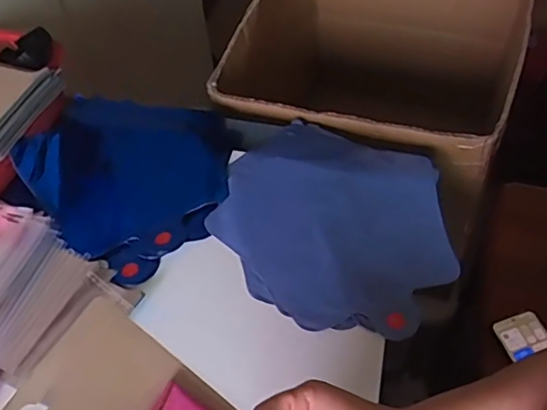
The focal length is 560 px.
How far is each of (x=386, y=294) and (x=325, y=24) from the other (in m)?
0.785

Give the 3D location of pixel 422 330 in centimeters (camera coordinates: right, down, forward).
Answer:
(25.3, 21.3, 93.9)

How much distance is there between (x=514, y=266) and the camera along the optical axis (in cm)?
92.2

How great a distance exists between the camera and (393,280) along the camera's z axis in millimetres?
517

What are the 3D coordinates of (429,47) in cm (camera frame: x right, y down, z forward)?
(32.3, -32.7, 114.7)

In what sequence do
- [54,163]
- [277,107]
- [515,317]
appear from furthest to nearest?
1. [515,317]
2. [277,107]
3. [54,163]

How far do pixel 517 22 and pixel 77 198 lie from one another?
0.890 meters

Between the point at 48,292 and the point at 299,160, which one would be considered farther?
the point at 299,160

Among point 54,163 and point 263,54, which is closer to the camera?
point 54,163

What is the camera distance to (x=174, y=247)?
0.552 metres

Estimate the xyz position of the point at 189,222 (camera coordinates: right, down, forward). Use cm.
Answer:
(-8.5, 1.7, 56.9)

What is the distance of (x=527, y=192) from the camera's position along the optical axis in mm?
1045

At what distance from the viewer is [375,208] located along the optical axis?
56.7 centimetres

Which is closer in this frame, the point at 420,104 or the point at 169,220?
the point at 169,220

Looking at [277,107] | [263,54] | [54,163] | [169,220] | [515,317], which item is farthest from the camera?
[263,54]

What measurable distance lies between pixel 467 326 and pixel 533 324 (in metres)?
0.102

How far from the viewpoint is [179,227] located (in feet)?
1.851

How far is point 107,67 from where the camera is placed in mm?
1331

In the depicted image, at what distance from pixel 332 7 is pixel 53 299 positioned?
84.2cm

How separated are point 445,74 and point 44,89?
34.29 inches

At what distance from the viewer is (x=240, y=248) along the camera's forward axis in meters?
0.544

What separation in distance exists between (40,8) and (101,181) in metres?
0.391

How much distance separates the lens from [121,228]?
0.570 meters
